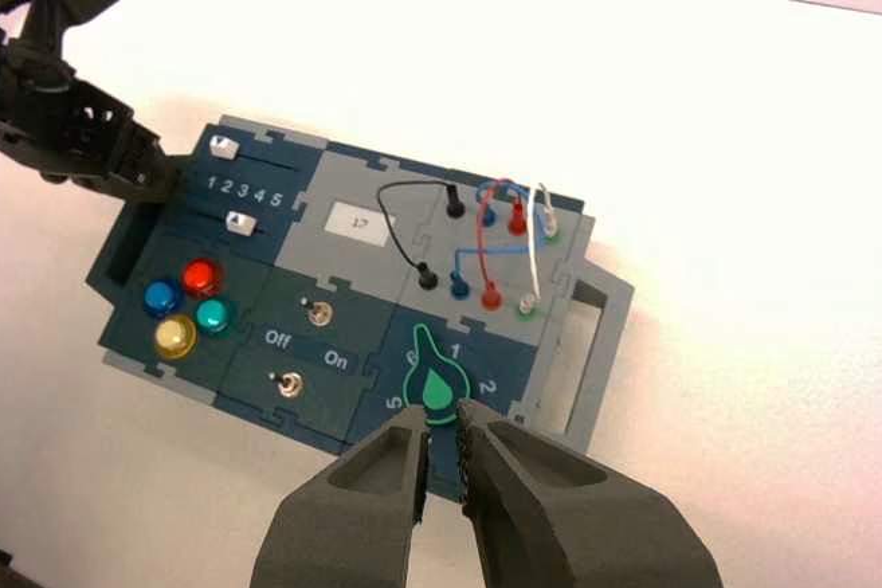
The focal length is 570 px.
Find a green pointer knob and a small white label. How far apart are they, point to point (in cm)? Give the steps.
Green pointer knob: pixel (438, 383), depth ≈ 34.6 cm
Small white label: pixel (355, 222), depth ≈ 41.0 cm
Offset in the image plane ≈ 12.2 cm
Depth offset = 41.0 - 34.6 = 6.4 cm
Straight-line distance = √(offset in the image plane² + depth offset²) = √(12.2² + 6.4²) = 13.8 cm
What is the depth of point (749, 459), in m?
0.401
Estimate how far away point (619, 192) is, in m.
0.473
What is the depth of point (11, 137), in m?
0.349
